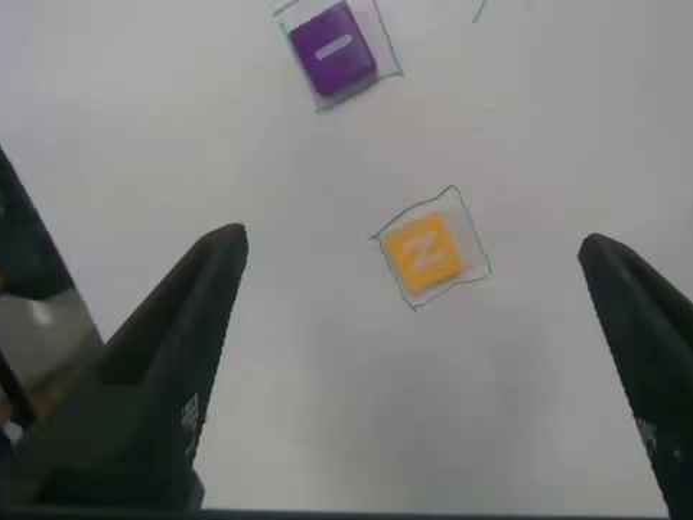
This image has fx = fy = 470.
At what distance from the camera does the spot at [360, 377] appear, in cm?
I'd estimate 26.2 centimeters.
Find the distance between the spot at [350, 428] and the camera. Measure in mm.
I'd estimate 271 millimeters.
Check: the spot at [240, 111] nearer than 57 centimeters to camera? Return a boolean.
true
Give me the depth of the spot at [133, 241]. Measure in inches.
Roughly 10.1 inches.
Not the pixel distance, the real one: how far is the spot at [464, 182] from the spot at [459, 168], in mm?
Roughly 7 millimeters.
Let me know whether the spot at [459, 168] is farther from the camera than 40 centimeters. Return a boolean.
false
